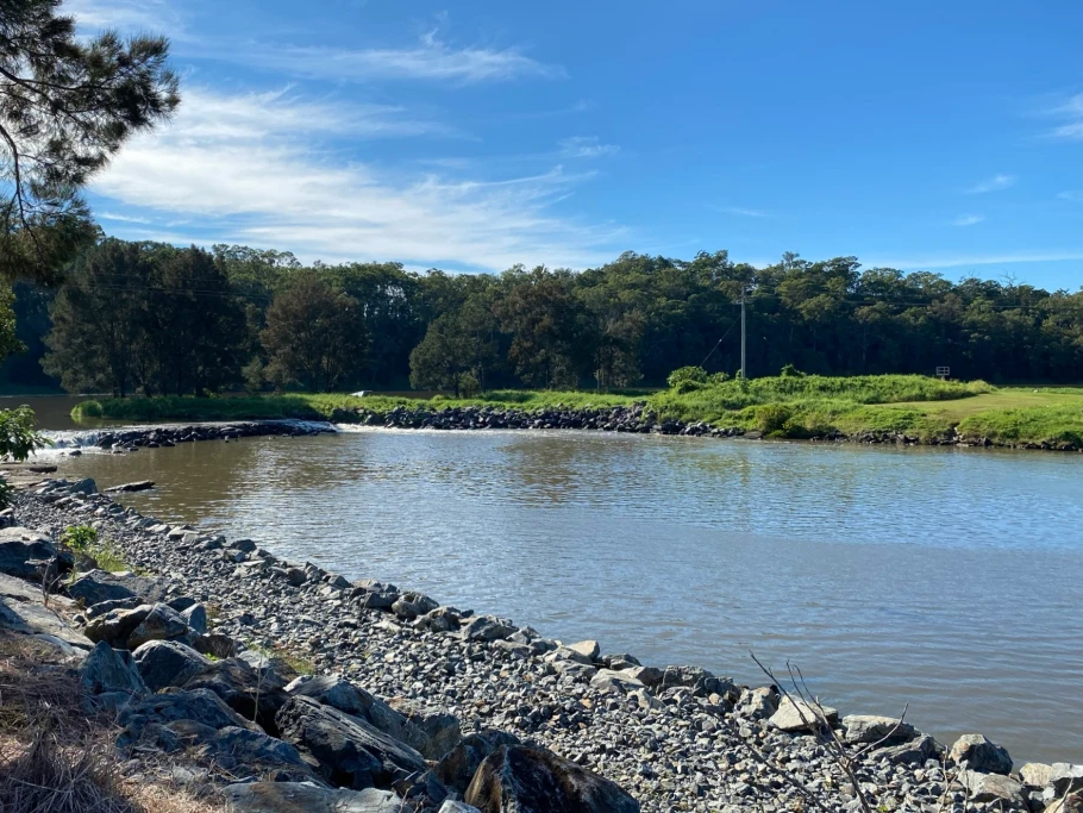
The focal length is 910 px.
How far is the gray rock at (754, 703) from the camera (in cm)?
795.7
